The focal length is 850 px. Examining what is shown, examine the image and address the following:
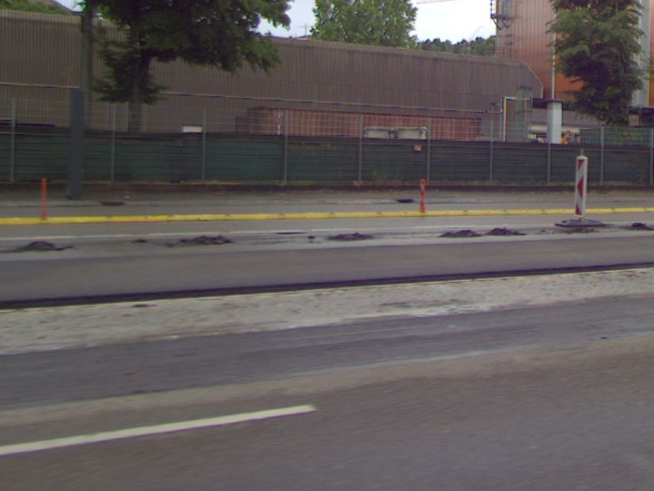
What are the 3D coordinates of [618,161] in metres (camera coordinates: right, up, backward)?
(11.41, 3.12, -31.83)

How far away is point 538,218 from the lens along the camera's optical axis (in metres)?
15.5

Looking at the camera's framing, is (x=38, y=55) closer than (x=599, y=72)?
No

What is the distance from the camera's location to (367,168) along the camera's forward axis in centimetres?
2828

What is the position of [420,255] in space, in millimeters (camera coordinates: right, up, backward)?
(1175, -125, -10594)

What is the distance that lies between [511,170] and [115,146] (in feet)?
44.1

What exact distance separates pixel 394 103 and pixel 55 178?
28090mm

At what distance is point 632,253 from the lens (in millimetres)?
10935

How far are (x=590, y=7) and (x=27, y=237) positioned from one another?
26829mm

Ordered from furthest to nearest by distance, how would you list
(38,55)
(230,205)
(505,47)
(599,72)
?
1. (505,47)
2. (38,55)
3. (599,72)
4. (230,205)

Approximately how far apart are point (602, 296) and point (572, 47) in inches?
1056

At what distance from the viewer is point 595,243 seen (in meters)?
11.8

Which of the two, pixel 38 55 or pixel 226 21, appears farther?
pixel 38 55

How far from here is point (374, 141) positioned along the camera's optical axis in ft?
92.9

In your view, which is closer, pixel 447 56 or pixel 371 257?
pixel 371 257

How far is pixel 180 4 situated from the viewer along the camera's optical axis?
86.7 ft

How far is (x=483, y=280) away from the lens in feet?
31.0

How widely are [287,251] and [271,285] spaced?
189 centimetres

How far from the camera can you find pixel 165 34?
24.1 m

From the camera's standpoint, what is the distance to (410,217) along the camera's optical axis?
51.5 feet

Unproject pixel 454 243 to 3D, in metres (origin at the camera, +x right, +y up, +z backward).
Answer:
(1.75, 0.01, -11.57)

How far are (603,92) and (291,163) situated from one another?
13899 millimetres

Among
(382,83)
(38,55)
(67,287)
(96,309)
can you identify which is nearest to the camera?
(96,309)
